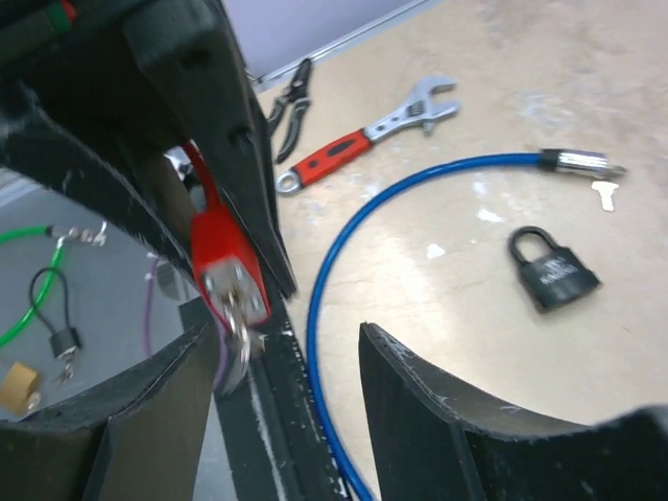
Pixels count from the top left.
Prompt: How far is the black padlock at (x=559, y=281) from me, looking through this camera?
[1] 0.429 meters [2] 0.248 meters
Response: 1

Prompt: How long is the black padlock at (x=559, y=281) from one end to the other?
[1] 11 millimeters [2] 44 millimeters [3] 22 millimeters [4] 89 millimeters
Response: 4

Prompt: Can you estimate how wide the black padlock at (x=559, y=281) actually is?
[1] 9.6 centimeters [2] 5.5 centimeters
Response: 2

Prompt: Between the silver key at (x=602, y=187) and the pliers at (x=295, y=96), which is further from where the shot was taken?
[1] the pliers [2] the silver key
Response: 1

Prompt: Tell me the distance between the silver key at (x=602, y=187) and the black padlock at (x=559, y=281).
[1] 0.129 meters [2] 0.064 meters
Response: 1

